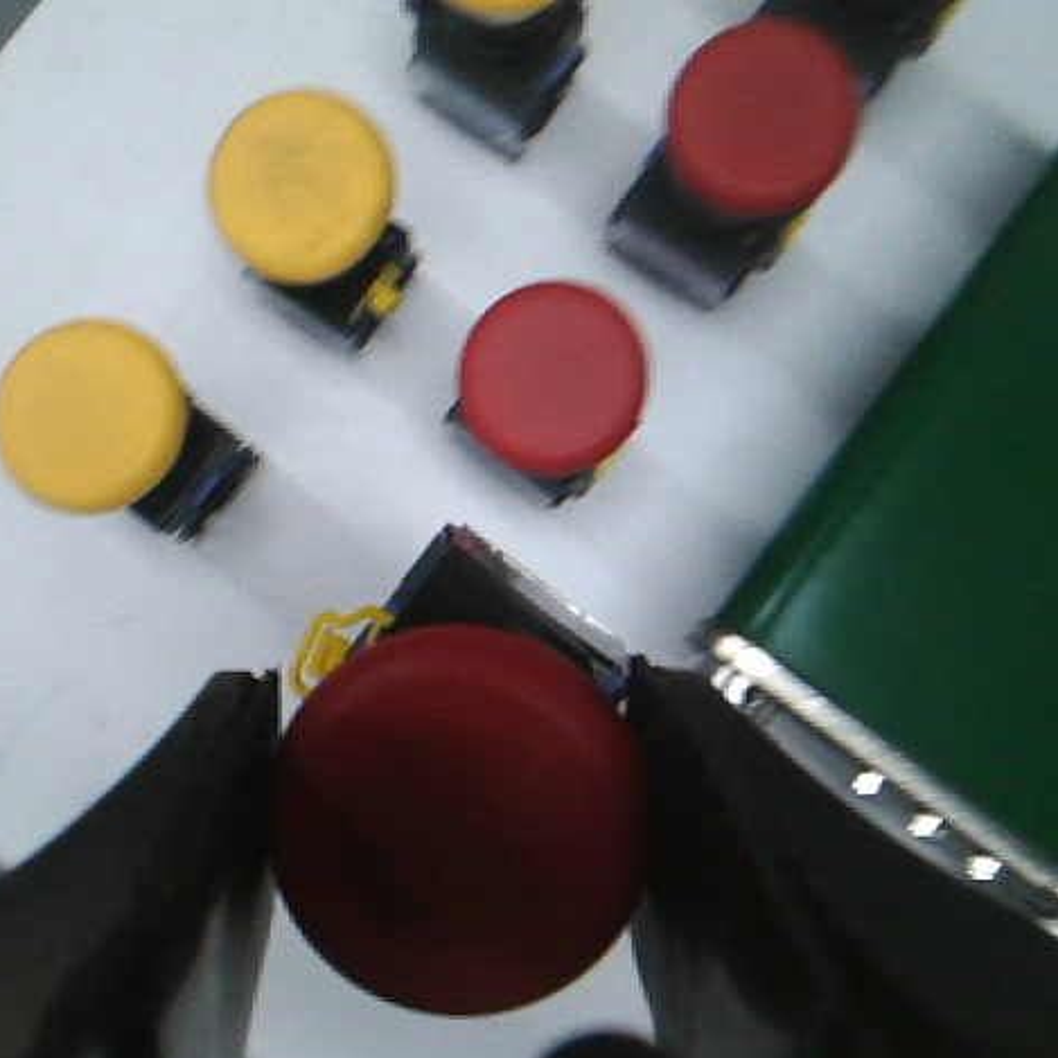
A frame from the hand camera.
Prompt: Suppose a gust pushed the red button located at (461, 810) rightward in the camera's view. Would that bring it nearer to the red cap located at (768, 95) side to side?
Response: yes

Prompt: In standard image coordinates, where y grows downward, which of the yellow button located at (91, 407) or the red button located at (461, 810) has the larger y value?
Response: the red button

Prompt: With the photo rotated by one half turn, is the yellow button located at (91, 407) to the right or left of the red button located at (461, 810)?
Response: right

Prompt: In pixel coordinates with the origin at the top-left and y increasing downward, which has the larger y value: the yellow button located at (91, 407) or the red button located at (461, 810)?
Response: the red button

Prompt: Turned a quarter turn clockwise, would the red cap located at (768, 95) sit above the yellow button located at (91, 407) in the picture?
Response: no

